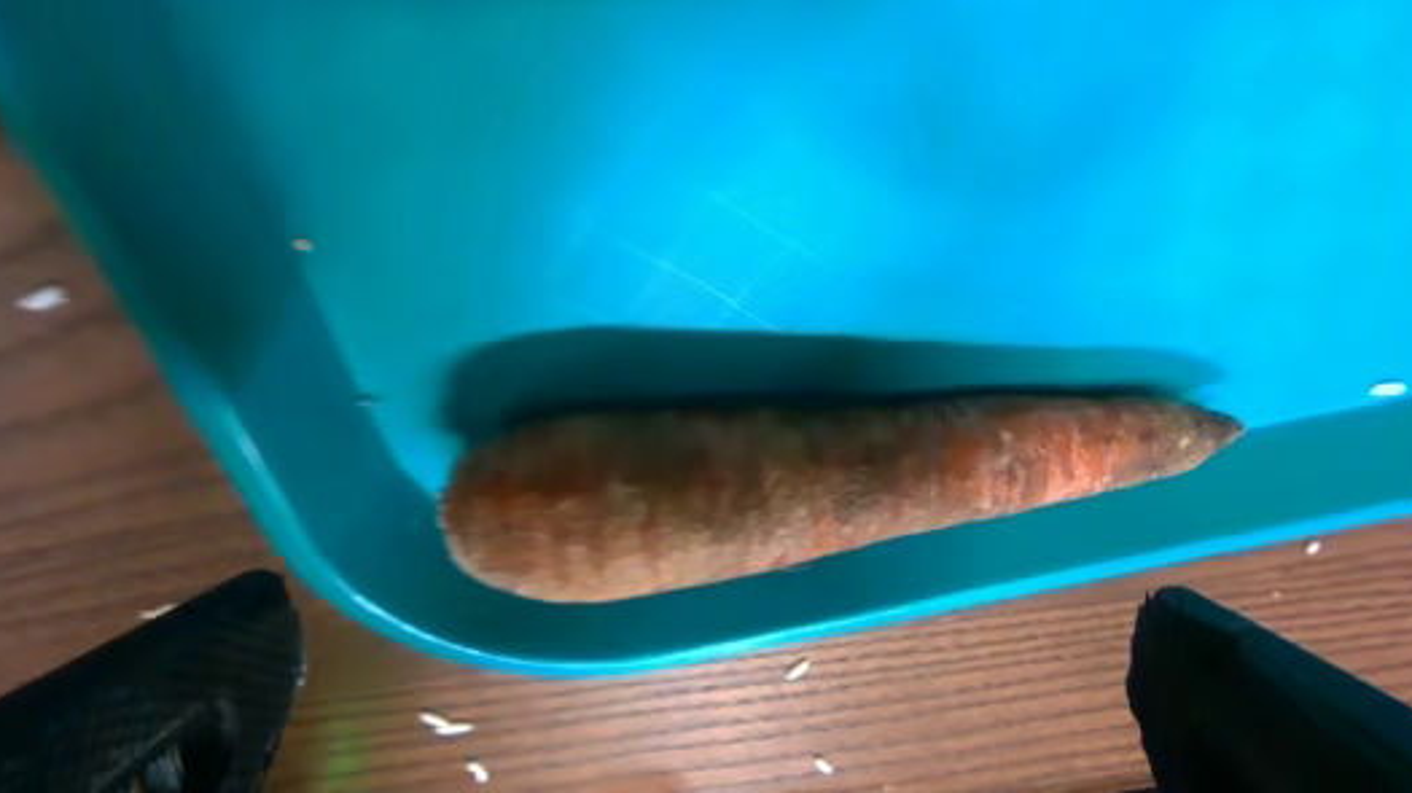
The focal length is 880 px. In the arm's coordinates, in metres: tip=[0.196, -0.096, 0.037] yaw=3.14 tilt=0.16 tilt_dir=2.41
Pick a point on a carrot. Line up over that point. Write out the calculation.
Carrot: at (827, 485)
Spot straight below the gripper: (684, 428)
Gap right in the picture ≈ 0.020 m
Gap up in the picture ≈ -0.008 m
Picture right, in the arm's axes = (cos(yaw), sin(yaw)) = (cos(3.14), sin(3.14)) = (-1.000, 0.002)
Picture up, in the arm's axes = (-sin(yaw), cos(yaw)) = (-0.002, -1.000)
Move = gap right × picture right + gap up × picture up = 0.020 × (-1.000, 0.002) + (-0.008) × (-0.002, -1.000) = (-0.020, 0.008) m
Target = tip + move = (0.196, -0.096) + (-0.020, 0.008) = (0.176, -0.088) m
Length of the move = √((-0.020)² + 0.008²) = 0.022 m
Lined up already (within 0.02 m)? 0.022 ≥ 0.02, so no
